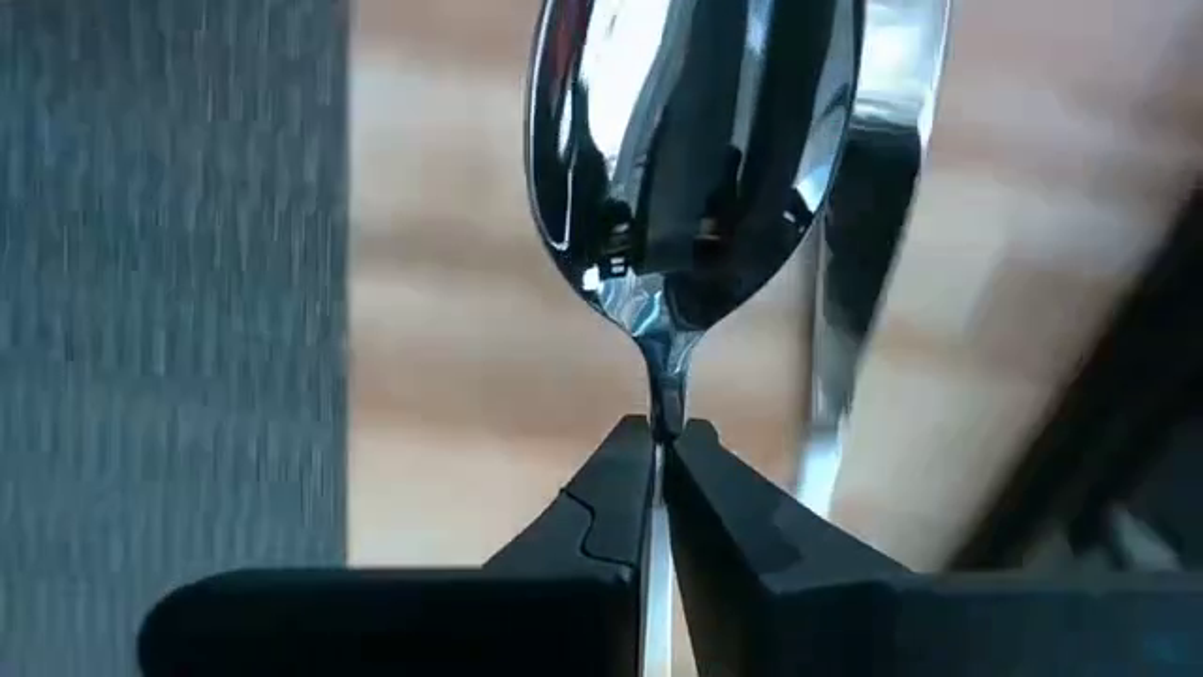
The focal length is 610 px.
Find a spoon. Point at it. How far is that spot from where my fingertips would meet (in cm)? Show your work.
Where the fingertips would meet: pixel (662, 447), depth ≈ 10.9 cm
Spoon: pixel (690, 91), depth ≈ 9.3 cm
Ahead = object depth - fingertip depth = 9.3 - 10.9 = -1.6 cm
Right of the fingertips ≈ 0.3 cm
Down from the fingertips ≈ -5.7 cm
Straight-line distance = sqrt(ahead^2 + right^2 + down^2) = sqrt((-1.6)^2 + 0.3^2 + (-5.7)^2) = 5.9 cm
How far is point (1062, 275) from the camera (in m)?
0.134
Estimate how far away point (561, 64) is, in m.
0.091
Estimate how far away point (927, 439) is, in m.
0.156
